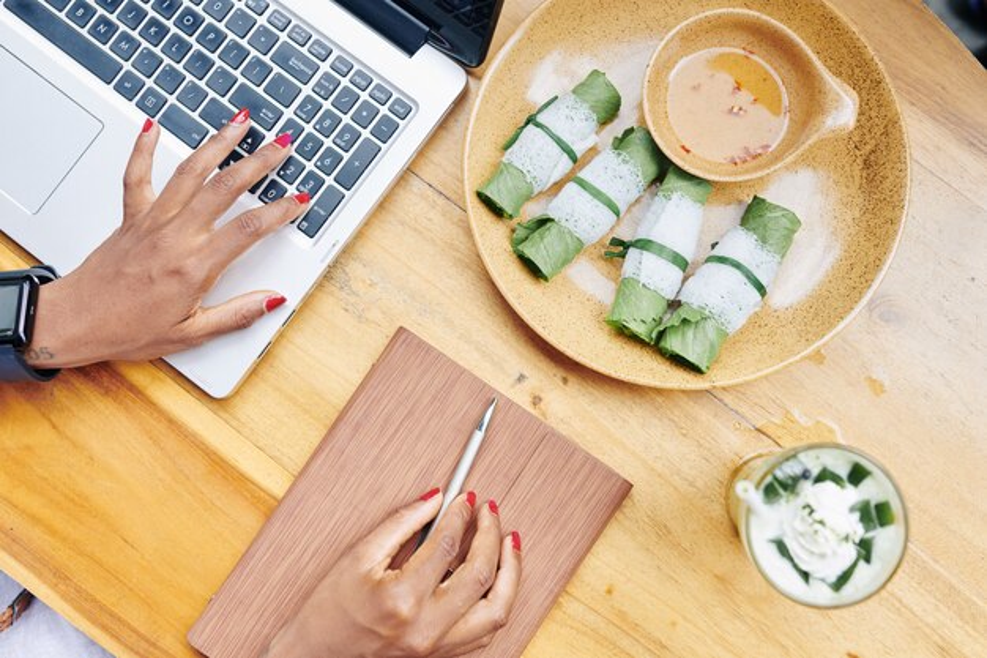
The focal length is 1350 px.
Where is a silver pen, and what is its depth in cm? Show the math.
Location: (461, 469)
Opposite edges: (417, 548), (495, 398)
Apparent span = √((495 − 417)² + (548 − 398)²) = 169 px
True span ≈ 9.8 cm
Depth = focal length × true span / apparent span = 1350 × 9.8 / 169 = 78.3 cm
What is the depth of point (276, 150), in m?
0.76
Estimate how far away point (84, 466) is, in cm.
79.3
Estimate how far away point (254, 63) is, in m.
0.78
